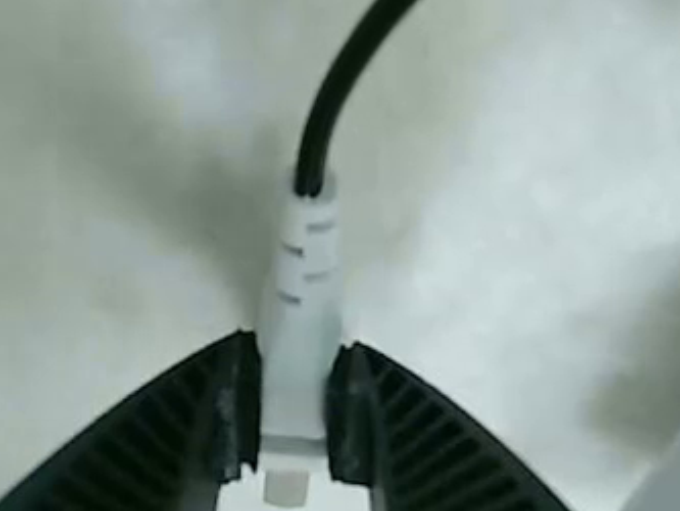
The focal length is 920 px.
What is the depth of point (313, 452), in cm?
12.8
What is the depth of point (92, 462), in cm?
10.2
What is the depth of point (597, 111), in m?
0.11
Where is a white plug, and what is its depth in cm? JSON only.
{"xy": [303, 297], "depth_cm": 11.5}
